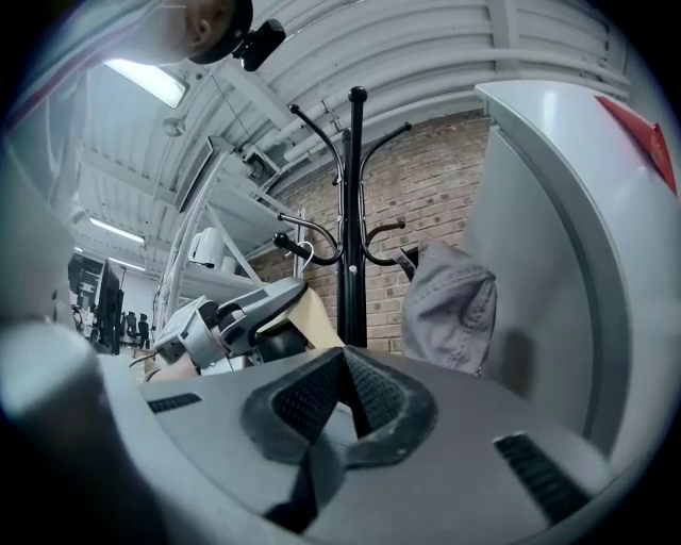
Q1. What's the depth to the rack at pixel (352, 234)?
A1. approx. 27.3 centimetres

Q2. Let me know the depth of the grey garment.
A2. approx. 15.1 centimetres

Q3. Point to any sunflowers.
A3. not visible

Q4. Compute the norm of the vector from the surface at (304, 179) to the surface at (241, 168).
A4. approx. 60.5 centimetres

